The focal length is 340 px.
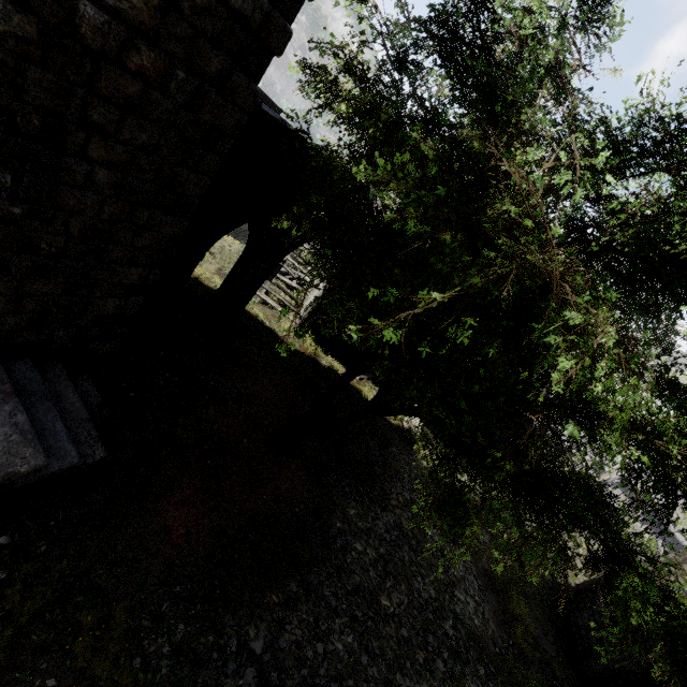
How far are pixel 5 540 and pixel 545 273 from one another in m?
7.65

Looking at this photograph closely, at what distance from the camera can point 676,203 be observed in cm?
384

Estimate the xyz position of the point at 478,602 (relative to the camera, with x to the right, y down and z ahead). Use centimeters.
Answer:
(407, 784, 1038)

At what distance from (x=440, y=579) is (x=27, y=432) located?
10.4m

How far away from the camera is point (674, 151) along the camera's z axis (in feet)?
15.1

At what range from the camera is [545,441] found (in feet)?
16.5

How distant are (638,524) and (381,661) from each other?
141ft

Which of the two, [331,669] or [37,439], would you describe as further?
[331,669]

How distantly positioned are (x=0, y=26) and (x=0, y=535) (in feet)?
20.3

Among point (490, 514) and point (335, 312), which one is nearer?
point (490, 514)

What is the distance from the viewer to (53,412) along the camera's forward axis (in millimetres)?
5793

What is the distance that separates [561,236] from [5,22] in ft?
18.1

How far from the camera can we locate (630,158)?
15.5 feet

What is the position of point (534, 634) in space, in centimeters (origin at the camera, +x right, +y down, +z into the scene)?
(600, 918, 1082)

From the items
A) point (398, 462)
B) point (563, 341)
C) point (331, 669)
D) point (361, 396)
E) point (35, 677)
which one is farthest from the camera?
point (361, 396)

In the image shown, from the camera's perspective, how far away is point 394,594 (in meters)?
8.51

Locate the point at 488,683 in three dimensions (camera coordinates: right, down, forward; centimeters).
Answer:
(352, 821, 830)

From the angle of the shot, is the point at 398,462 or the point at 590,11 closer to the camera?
the point at 590,11

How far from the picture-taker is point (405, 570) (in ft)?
30.6

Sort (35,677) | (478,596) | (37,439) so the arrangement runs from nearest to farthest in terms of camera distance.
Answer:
1. (35,677)
2. (37,439)
3. (478,596)

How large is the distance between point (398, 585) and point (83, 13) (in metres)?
11.6

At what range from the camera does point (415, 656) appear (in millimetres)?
7613

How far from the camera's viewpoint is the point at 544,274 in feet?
9.89
